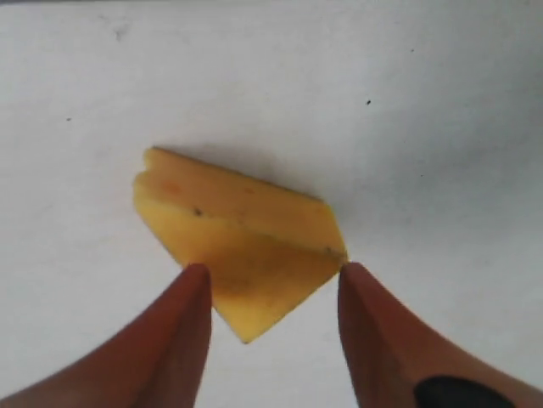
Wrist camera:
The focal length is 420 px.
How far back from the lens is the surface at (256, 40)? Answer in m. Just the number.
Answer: 0.128
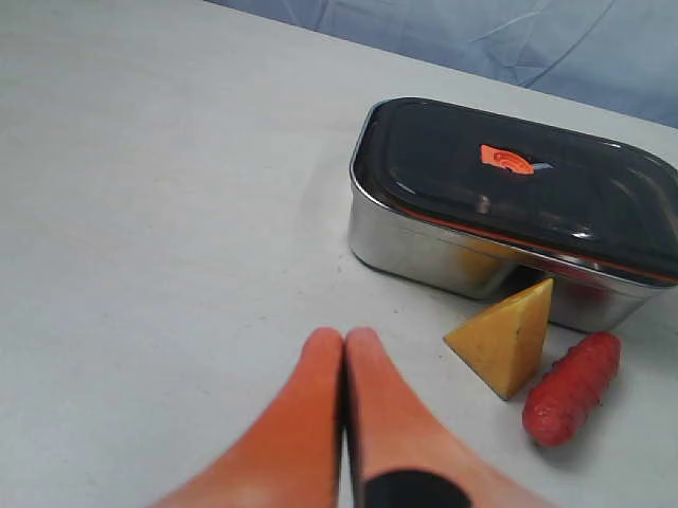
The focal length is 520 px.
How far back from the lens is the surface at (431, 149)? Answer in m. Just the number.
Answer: 0.336
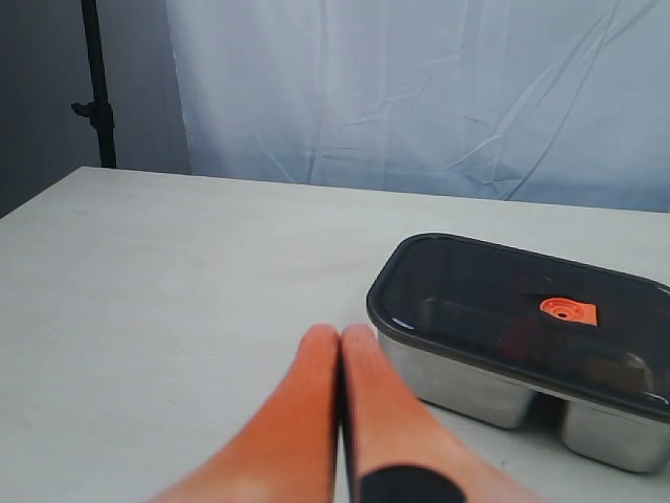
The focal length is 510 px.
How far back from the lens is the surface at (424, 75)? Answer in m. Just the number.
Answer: 0.680
